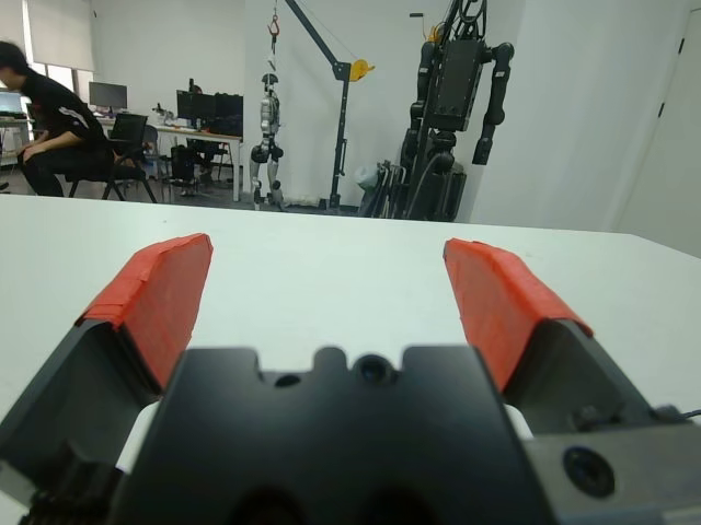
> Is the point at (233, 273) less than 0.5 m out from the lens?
yes
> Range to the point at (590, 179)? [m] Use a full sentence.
The point at (590, 179) is at a depth of 3.027 m.
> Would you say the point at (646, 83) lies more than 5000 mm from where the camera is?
no
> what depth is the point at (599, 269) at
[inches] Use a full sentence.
The estimated depth of the point at (599, 269) from the camera is 22.3 in.
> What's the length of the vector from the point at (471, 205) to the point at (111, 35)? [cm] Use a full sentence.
From the point at (471, 205) to the point at (111, 35) it is 406.2 cm.
